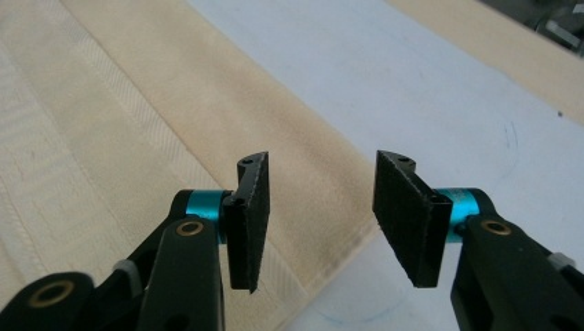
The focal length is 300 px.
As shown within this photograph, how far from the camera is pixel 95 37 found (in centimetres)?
24.7

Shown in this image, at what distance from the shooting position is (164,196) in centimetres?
18.9

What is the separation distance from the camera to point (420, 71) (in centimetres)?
21.7

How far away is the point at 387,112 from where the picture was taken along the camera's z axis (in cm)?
20.5

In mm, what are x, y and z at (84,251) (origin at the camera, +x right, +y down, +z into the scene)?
(-124, 52, 178)

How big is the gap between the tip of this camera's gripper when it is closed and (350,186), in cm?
7.9

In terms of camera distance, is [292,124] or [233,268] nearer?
[233,268]

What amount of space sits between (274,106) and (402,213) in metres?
0.143

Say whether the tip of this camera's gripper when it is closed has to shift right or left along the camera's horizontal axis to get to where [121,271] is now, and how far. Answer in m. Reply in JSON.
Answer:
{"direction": "left", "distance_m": 0.045}

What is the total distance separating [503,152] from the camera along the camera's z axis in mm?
190

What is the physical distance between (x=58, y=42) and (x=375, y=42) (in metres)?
0.259

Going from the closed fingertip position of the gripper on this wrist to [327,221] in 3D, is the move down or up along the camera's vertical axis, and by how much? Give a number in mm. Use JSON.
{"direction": "down", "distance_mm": 27}

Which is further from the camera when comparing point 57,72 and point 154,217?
point 57,72

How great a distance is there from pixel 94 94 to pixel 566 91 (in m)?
0.341

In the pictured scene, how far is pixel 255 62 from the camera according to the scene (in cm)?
22.7

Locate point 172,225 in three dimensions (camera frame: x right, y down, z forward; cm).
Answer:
(-2.7, 1.4, 6.9)

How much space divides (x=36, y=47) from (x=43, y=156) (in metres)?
0.108

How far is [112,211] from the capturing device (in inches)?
7.36

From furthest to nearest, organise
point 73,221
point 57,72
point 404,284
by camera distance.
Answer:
point 57,72 → point 73,221 → point 404,284

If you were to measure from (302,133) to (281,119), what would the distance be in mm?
18

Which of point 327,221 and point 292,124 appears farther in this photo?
point 292,124

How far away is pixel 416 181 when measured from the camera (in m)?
0.083

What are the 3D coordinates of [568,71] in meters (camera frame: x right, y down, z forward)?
(0.203, -0.069, 0.218)

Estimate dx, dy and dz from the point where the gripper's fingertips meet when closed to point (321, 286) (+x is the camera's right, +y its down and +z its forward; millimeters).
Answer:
(8, 60, 53)

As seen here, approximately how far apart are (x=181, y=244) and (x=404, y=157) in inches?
2.89

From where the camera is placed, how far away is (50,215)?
188 millimetres

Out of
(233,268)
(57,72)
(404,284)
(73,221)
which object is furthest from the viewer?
(57,72)
